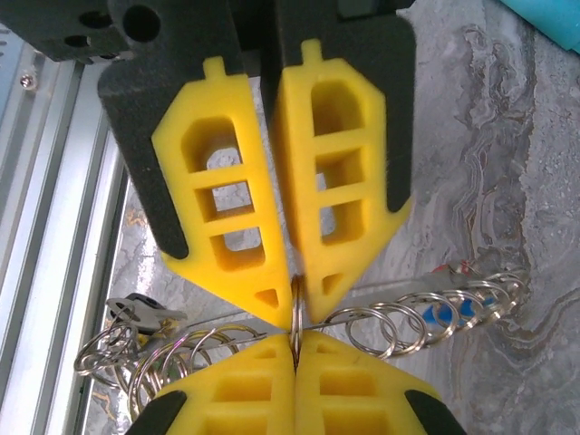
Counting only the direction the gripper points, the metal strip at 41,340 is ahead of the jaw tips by 104 millimeters.
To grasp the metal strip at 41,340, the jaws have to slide left.
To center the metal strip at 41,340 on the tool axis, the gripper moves 164 millimeters left and 98 millimeters down.
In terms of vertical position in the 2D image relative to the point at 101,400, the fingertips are further up.
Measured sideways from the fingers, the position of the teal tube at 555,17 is 224 millimeters right.
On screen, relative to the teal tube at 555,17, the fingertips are lower.
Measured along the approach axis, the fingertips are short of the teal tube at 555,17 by 272 millimeters.
